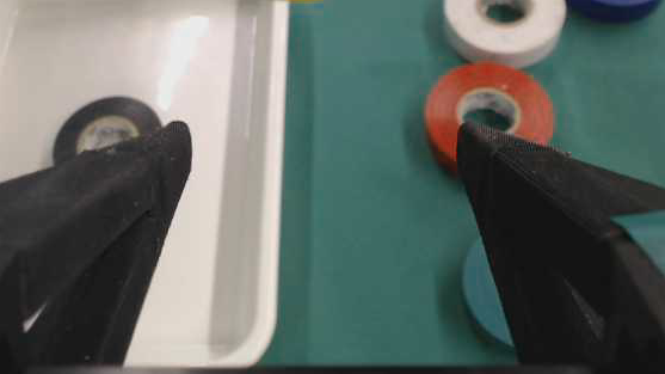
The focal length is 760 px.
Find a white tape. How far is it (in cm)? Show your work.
Pixel: (521, 42)
Endpoints: (445, 4), (564, 21)
Apparent span = sqrt((564 - 445)^2 + (21 - 4)^2) = 120 px
Physical span ≈ 7.5 cm
Distance from the camera = focal length * physical span / apparent span = 760 * 7.5 / 120 = 47.5 cm
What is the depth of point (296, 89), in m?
0.486
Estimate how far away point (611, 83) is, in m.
0.470
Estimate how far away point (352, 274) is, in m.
0.417
